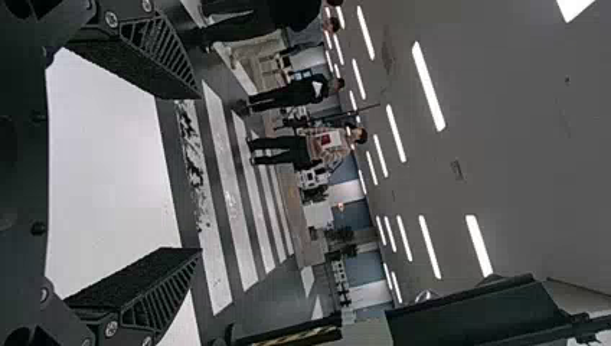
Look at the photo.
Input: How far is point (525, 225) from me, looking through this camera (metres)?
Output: about 2.85 metres
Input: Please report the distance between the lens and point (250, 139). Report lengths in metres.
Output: about 4.97 metres
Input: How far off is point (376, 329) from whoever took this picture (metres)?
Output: about 2.60 metres
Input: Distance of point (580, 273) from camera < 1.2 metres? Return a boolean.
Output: false
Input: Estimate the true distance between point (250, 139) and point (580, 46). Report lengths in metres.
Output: about 4.04 metres
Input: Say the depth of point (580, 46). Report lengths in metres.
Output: about 1.87 metres
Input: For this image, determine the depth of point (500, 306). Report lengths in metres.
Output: about 1.39 metres
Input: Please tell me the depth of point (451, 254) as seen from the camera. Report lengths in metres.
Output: about 5.06 metres
